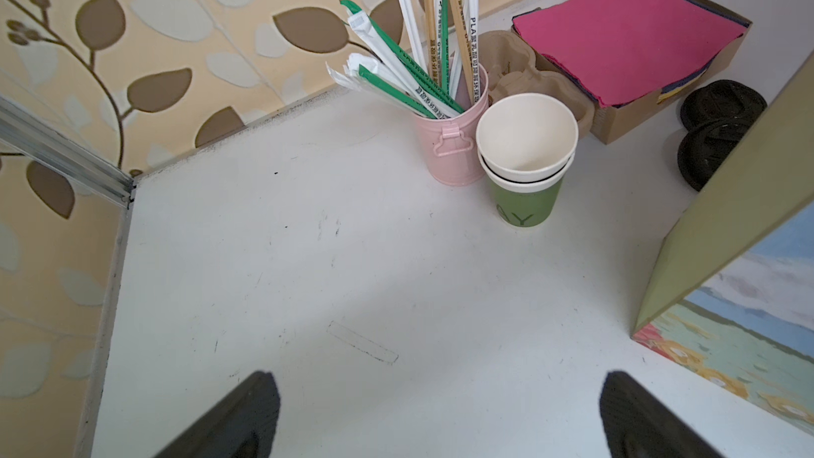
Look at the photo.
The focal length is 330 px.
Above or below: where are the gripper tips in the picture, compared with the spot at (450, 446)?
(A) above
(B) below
(A) above

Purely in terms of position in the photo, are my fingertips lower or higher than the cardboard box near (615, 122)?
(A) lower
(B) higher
(A) lower

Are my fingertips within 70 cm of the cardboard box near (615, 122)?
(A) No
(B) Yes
(B) Yes

